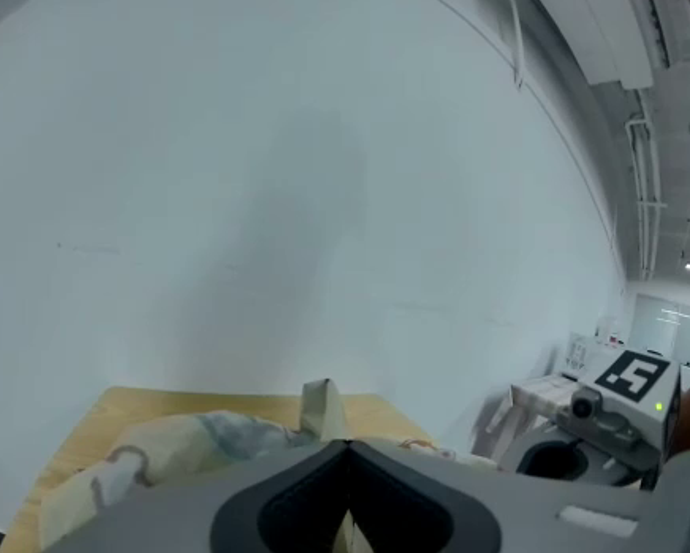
Q1. In the actual world, the surface at <304, 152> is how far from the surface at <249, 200>?
A1. 146 mm

Q2. How far back from the lens is the surface at <454, 297>?
A2. 657 mm

Q3. Measure how far the surface at <260, 265> and the surface at <151, 287> are from each other.
A3. 202 mm

